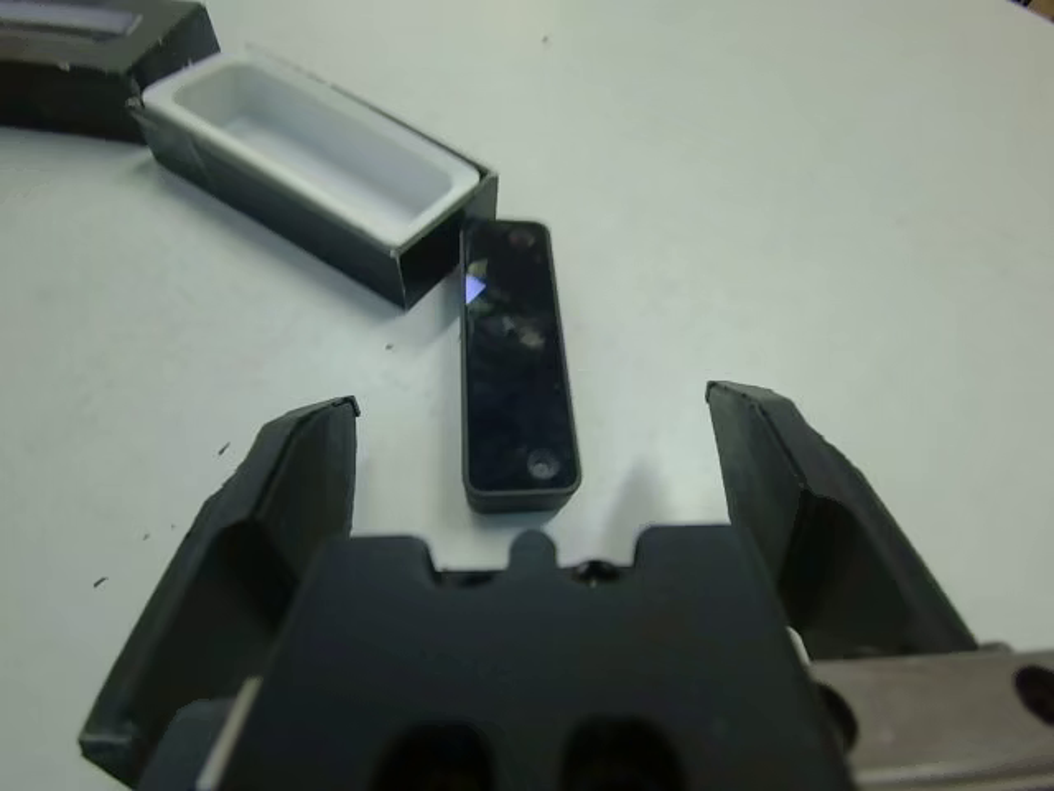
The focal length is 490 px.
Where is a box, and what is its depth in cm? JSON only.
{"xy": [290, 149], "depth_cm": 16.3}
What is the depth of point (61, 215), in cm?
14.5
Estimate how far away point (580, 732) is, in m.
0.044
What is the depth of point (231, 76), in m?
0.155
